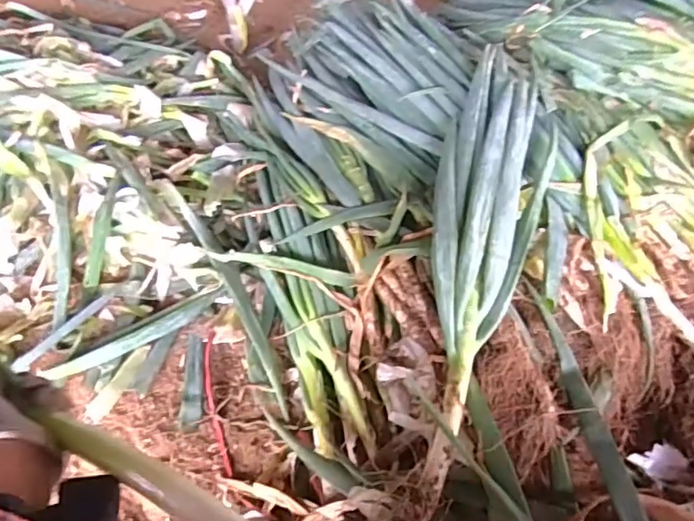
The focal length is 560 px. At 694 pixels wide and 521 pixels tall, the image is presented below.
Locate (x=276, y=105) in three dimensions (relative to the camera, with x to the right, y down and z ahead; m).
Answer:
(-0.155, -0.343, 1.235)

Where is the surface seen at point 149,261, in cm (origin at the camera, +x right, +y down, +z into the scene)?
(-38.7, 0.3, 109.3)

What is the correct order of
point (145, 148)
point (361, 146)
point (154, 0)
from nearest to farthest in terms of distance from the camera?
1. point (361, 146)
2. point (145, 148)
3. point (154, 0)

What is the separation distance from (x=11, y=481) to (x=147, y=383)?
61.0 centimetres

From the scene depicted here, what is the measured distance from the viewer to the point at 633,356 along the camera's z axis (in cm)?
81.6

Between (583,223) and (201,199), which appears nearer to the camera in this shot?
(583,223)

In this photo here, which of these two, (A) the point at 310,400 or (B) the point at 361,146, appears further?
(B) the point at 361,146

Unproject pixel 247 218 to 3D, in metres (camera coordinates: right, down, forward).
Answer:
(-0.204, -0.086, 1.140)

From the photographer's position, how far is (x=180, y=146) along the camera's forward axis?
4.418 ft

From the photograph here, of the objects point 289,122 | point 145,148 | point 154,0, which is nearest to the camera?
point 289,122

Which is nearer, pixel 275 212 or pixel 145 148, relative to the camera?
pixel 275 212

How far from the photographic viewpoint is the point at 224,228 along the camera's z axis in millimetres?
1155

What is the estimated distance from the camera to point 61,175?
1.167m

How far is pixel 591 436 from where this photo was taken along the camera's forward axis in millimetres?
750

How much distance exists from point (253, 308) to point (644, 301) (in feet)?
2.141

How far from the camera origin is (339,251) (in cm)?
101.2

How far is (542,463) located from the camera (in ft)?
2.472

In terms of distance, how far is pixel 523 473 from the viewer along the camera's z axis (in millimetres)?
739

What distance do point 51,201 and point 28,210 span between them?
48 mm

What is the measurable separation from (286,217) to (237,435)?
1.349ft

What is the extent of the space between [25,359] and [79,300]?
14.2cm

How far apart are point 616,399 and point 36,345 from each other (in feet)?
3.042

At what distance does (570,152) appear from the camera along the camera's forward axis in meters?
0.955
